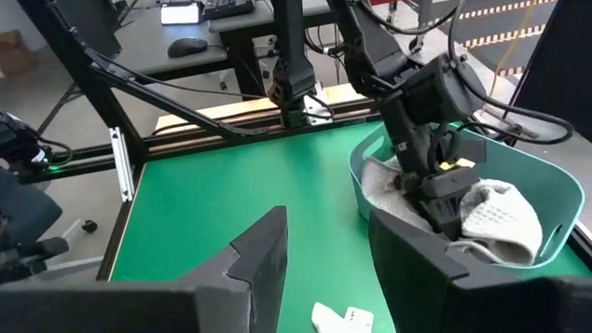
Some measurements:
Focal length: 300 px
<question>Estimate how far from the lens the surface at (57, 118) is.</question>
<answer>Around 2.714 metres.</answer>
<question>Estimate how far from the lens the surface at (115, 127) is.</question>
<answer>Around 0.625 metres.</answer>
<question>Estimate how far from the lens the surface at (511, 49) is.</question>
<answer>Around 2.451 metres.</answer>
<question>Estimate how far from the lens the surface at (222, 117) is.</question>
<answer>Around 0.781 metres.</answer>
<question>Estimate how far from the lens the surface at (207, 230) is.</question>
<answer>Around 0.551 metres.</answer>
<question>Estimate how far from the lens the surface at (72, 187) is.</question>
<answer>Around 1.905 metres.</answer>
